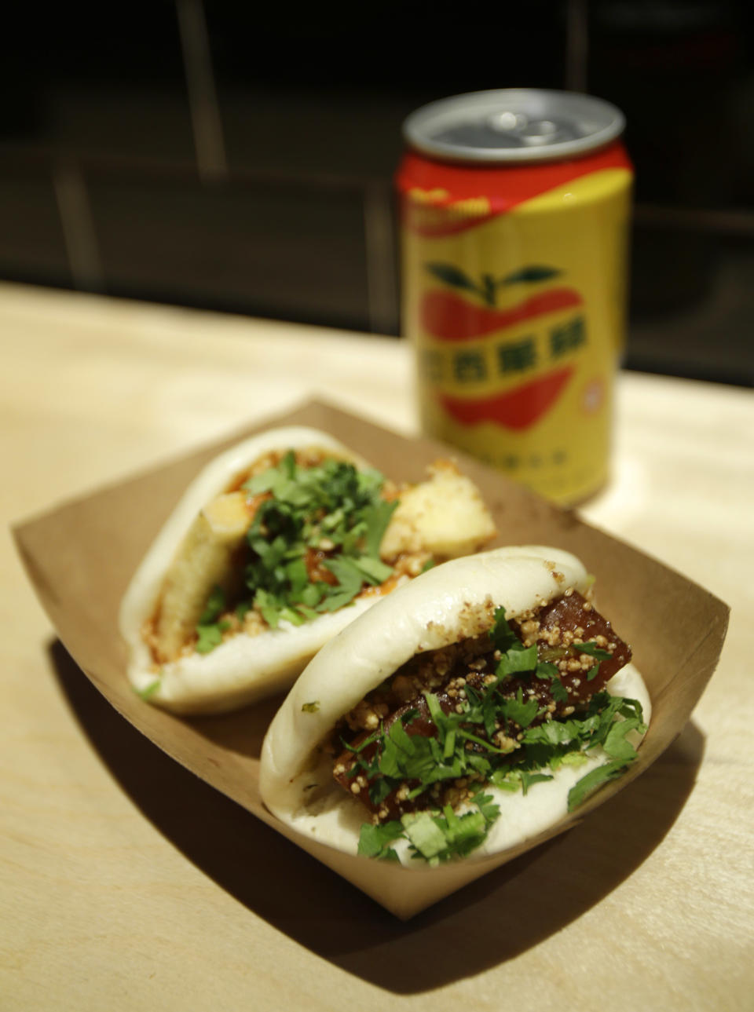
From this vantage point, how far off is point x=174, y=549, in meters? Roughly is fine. ~0.39 meters
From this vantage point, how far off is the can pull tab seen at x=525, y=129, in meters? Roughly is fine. ~0.42 meters
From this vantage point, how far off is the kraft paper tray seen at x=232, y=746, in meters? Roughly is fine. ~0.38 meters
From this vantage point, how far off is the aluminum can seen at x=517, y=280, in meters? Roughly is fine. ~0.41 meters
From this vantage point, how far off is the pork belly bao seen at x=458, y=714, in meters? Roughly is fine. ~0.33 meters
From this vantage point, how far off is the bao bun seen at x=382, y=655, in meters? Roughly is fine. ~0.32 meters
